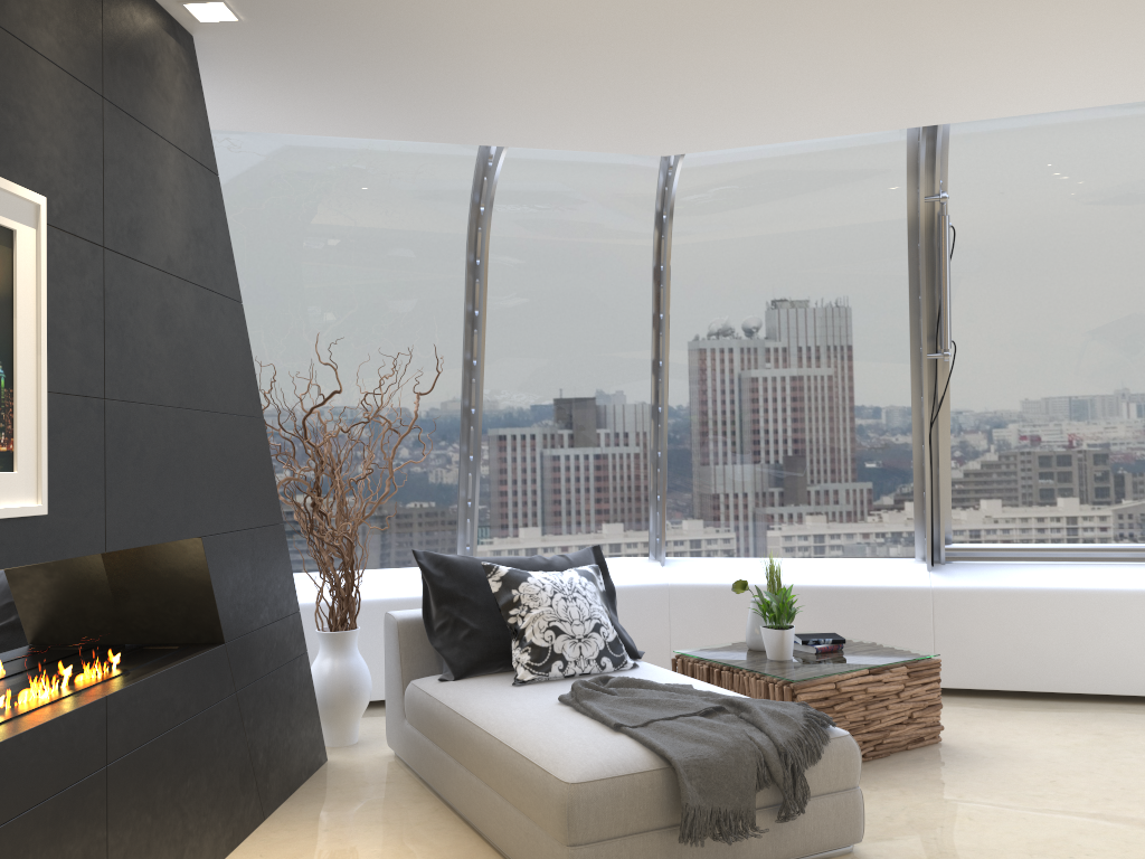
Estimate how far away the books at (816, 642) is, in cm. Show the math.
Endpoints: (793, 643), (845, 643)
Physical size ≈ 25.9 cm
Size in pixels = 845 − 793 = 52 px
Focal length ≈ 990 px
Distance from the camera = focal length × physical size / size in pixels = 990 × 25.9 / 52 = 493.1 cm
